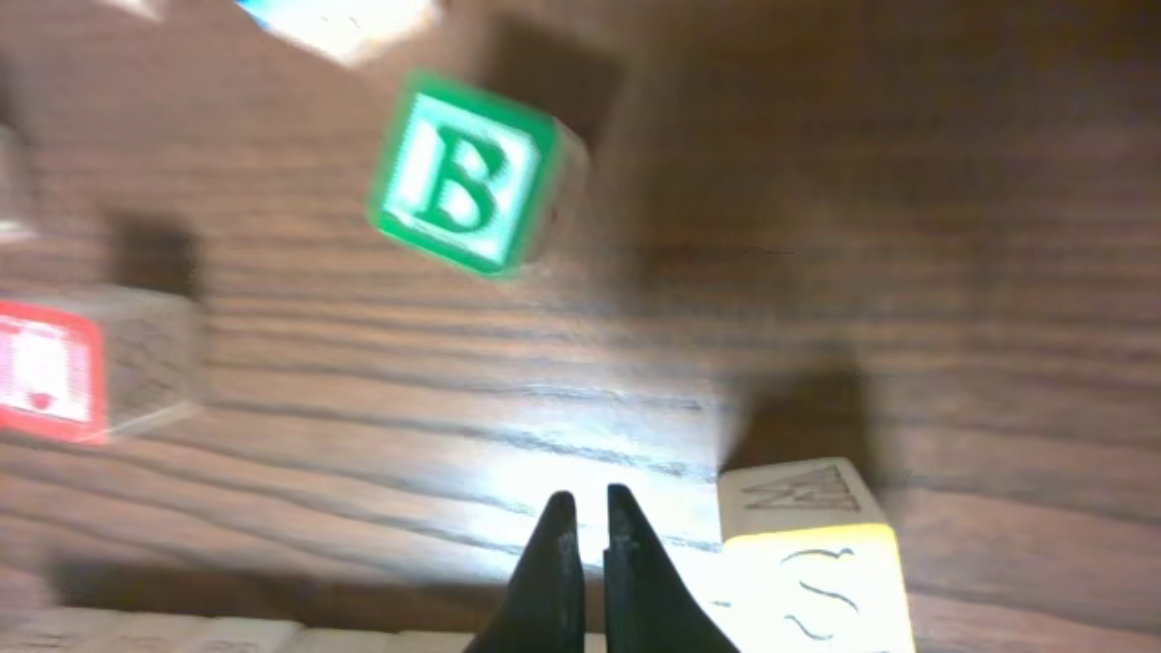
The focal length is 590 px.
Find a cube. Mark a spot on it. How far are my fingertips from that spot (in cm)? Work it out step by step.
Where the fingertips would meet: at (573, 539), depth ≈ 9.5 cm
Cube: at (808, 536), depth ≈ 10.6 cm
Forward = object depth - fingertip depth = 10.6 - 9.5 = 1.1 cm
Right of the fingertips ≈ 4.2 cm
Down from the fingertips ≈ 0.4 cm
Distance = sqrt(forward^2 + right^2 + down^2) = sqrt(1.1^2 + 4.2^2 + 0.4^2) = 4.4 cm
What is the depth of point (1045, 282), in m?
0.12
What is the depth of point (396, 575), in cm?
16.0
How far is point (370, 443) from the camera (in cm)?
15.5
